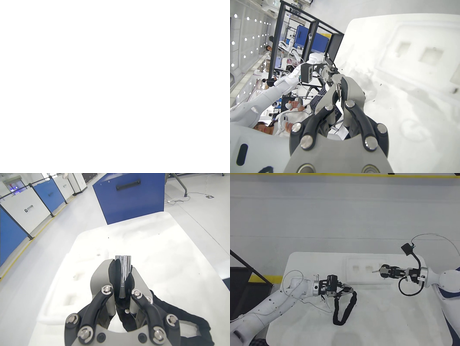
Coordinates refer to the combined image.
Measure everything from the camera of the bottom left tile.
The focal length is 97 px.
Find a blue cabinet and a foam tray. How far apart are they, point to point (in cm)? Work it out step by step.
Blue cabinet: at (131, 197), depth ≈ 57.1 cm
Foam tray: at (66, 286), depth ≈ 34.9 cm
Offset across the image ≈ 56.0 cm
Depth offset = 57.1 - 34.9 = 22.2 cm
Straight-line distance = √(offset across the image² + depth offset²) = √(56.0² + 22.2²) = 60.2 cm
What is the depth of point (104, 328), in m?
0.064
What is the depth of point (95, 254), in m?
0.422
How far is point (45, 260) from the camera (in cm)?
174.4
